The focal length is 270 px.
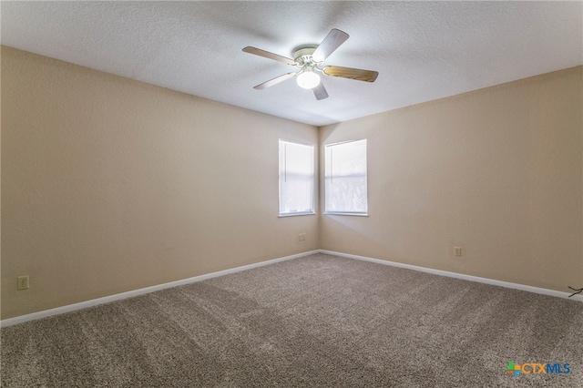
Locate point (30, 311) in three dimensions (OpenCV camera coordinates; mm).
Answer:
(-2267, 1017, 2387)

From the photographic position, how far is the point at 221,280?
11.4 ft

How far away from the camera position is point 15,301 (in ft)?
7.63

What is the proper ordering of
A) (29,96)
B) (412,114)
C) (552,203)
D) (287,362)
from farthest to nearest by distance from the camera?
(412,114), (552,203), (29,96), (287,362)

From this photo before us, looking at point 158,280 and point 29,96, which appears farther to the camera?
point 158,280

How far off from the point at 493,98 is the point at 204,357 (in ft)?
12.9

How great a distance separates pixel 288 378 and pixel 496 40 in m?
2.94

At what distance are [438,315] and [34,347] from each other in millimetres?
3145

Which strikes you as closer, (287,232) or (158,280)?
(158,280)

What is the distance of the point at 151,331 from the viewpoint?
7.04ft

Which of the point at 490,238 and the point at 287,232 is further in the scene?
the point at 287,232

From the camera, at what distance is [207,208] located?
3.59 meters

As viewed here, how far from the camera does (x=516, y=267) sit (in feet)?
10.1

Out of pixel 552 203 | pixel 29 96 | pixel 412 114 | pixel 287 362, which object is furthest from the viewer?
pixel 412 114

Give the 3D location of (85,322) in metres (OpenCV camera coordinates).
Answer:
(-1.74, 1.08, 2.31)

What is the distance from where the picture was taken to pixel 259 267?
4.05m

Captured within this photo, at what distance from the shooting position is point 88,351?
189 centimetres

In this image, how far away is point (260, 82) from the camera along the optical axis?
3.11 meters

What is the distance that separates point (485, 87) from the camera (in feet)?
10.7

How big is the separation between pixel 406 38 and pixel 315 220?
3.35 metres

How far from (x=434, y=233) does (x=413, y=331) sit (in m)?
1.95

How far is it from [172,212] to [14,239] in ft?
4.39

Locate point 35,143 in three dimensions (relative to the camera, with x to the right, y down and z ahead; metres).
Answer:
(-2.27, -0.45, 2.43)
